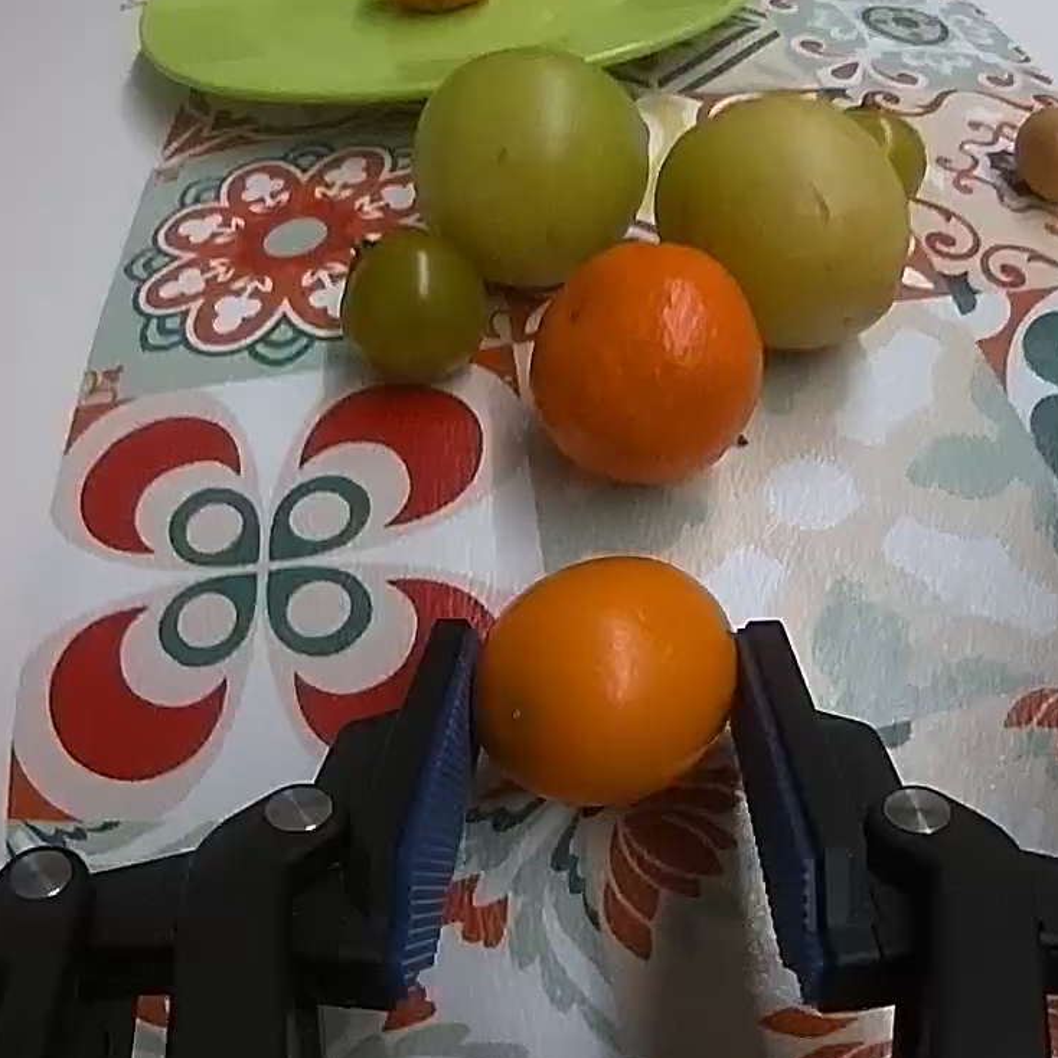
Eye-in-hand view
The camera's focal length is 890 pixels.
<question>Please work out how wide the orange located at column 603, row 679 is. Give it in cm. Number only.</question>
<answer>3.2</answer>
